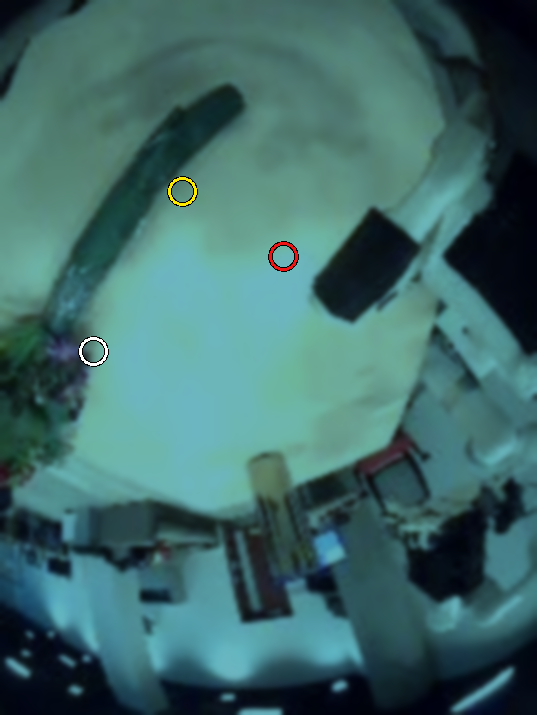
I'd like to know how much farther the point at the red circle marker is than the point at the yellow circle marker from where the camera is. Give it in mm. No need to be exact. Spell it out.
Sixty-nine millimetres
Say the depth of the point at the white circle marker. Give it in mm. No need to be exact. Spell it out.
Two hundred thirty-nine millimetres
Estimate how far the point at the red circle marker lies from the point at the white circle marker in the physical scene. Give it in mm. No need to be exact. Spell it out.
Two hundred sixty-four millimetres
